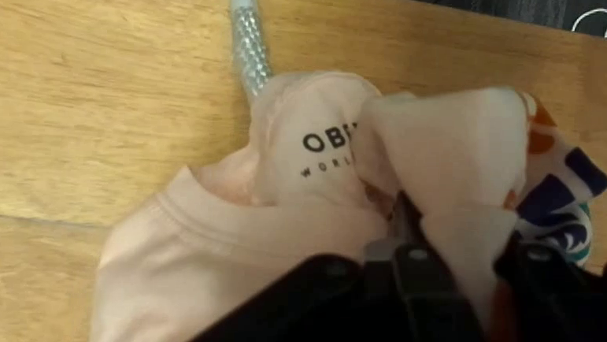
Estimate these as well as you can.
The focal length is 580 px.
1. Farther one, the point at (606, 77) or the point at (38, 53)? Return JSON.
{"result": "point at (606, 77)"}
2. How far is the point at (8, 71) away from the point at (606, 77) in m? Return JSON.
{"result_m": 0.33}
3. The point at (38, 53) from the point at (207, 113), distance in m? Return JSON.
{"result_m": 0.09}
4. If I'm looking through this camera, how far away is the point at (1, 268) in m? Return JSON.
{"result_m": 0.29}
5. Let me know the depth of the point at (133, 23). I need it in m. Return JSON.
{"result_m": 0.30}
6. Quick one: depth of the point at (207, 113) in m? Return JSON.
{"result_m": 0.30}
